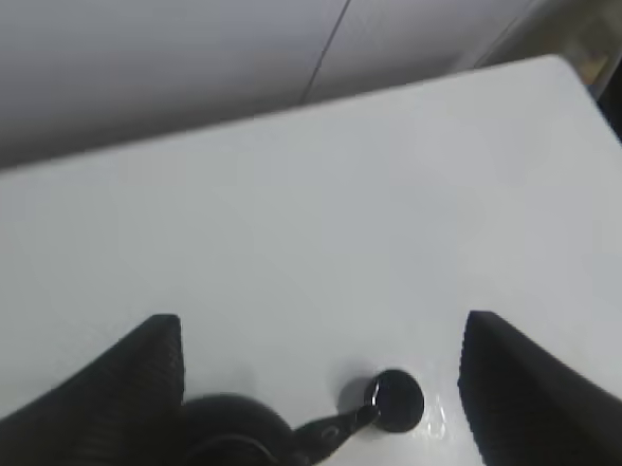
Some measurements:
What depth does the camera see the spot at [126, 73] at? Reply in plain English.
Approximately 21.3 inches.
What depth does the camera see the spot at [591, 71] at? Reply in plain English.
Approximately 30.8 inches.
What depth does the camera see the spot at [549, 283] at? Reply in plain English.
Approximately 21.5 inches.
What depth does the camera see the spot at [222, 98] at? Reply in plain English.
Approximately 25.6 inches.
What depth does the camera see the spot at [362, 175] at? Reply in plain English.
Approximately 21.4 inches.
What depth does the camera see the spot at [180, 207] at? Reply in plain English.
Approximately 18.7 inches.
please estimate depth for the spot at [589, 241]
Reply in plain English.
Estimated at 23.2 inches.
